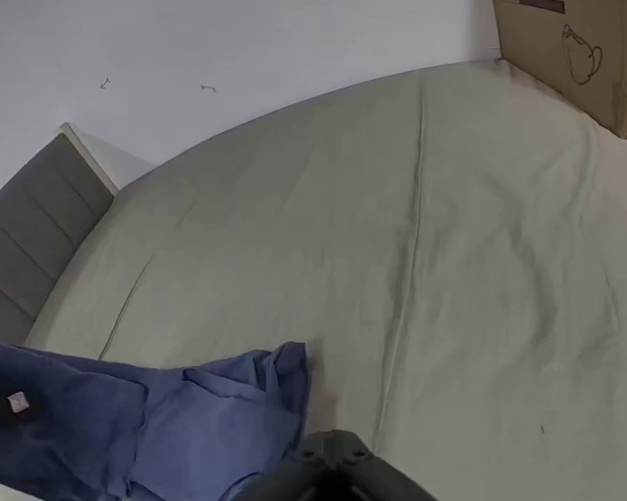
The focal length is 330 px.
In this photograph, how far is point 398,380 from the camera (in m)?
0.26

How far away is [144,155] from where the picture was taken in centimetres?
114.7

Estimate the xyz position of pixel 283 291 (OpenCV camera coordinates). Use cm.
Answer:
(-3.6, 4.9, 39.1)

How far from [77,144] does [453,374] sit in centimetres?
145.4

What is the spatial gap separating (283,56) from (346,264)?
83.0 cm

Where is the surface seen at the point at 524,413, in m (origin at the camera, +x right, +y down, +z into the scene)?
(0.167, 0.123, 0.197)

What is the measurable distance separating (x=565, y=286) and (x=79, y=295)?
91.8cm

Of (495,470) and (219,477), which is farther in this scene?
(219,477)

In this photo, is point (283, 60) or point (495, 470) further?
point (283, 60)

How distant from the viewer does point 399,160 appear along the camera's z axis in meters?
0.51

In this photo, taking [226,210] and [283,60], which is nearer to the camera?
[226,210]

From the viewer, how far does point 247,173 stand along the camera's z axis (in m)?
0.70

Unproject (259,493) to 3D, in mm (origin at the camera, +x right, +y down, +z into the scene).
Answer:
(-15, 60, 65)

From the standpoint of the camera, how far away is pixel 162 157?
1156 millimetres

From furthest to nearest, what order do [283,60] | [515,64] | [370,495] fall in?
[283,60]
[515,64]
[370,495]

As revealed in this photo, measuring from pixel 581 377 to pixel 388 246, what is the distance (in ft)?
0.82

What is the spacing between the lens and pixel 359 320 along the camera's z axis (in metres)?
0.32

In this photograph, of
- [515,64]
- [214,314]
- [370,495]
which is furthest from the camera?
[515,64]

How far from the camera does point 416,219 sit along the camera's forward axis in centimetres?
39.6

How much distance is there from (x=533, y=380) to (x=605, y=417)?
7.4 centimetres

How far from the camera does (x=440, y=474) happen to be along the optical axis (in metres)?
0.19

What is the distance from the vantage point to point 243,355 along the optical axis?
32.3cm

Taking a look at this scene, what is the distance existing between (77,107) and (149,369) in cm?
118.2
